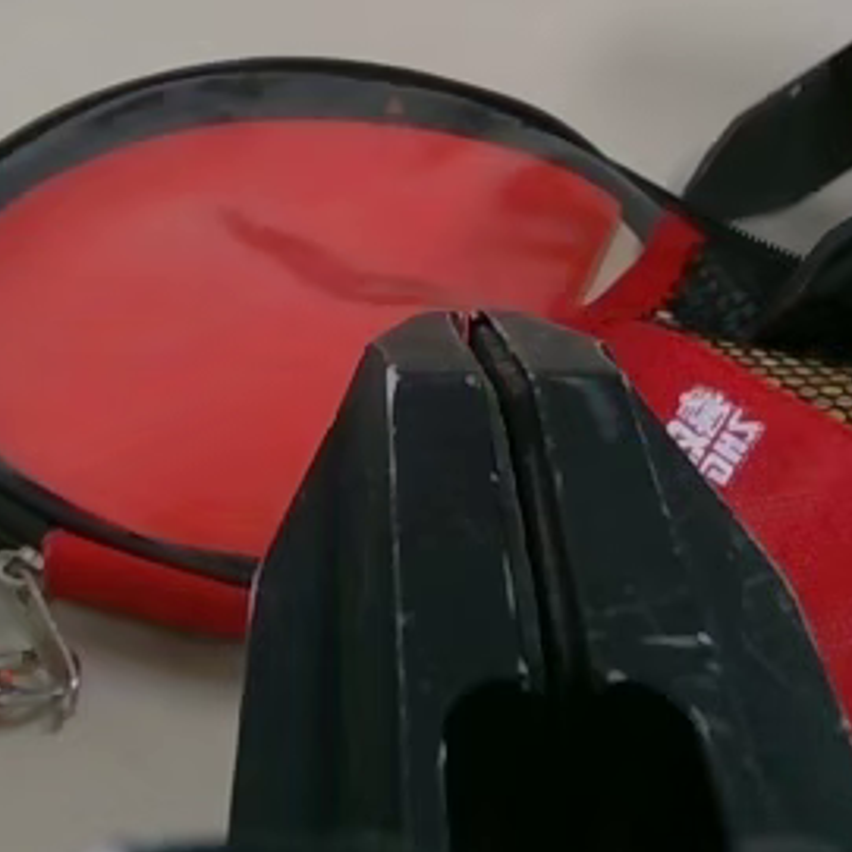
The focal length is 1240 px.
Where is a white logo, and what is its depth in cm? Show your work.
Pixel: (712, 429)
Edge pixels: (676, 410), (743, 457)
Apparent size = √((743 − 676)² + (457 − 410)²) = 82 px
Real size ≈ 1.4 cm
Distance from the camera = focal length × real size ÷ apparent size = 1240 × 1.4 ÷ 82 = 21.2 cm
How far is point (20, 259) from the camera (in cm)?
29.8
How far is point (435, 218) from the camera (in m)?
0.303
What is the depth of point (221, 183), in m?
0.320
